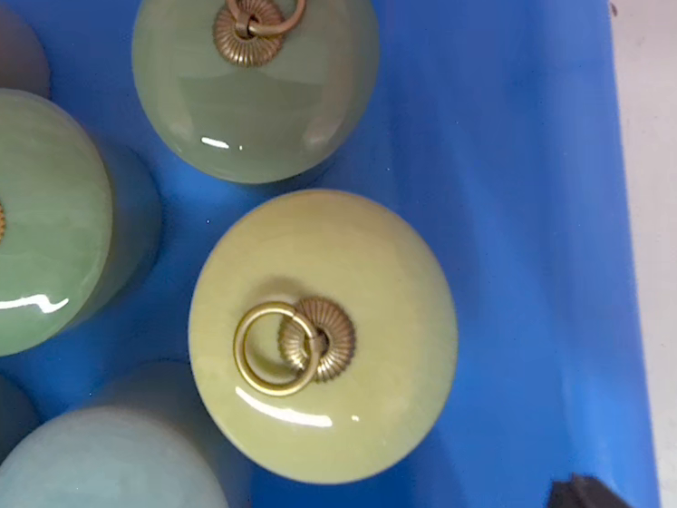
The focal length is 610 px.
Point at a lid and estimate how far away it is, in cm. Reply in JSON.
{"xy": [325, 267], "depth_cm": 17.8}
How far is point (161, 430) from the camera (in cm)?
18.8
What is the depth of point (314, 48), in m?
0.195
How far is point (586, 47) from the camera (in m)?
0.154
